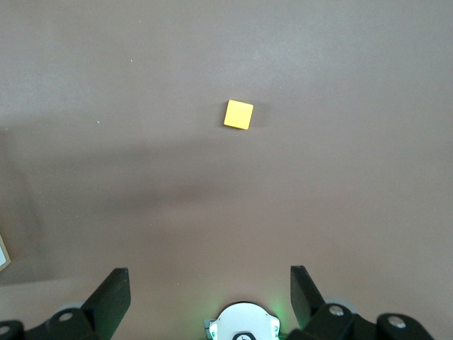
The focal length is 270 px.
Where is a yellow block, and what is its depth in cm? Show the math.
Pixel: (238, 116)
Endpoints: (235, 127), (241, 102)
Apparent size = sqrt((241 - 235)^2 + (127 - 102)^2) = 26 px
Physical size: about 5.1 cm
Depth = focal length * physical size / apparent size = 270 * 5.1 / 26 = 53.0 cm
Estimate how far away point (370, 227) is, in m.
0.664
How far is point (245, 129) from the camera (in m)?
0.604
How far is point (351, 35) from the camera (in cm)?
54.7
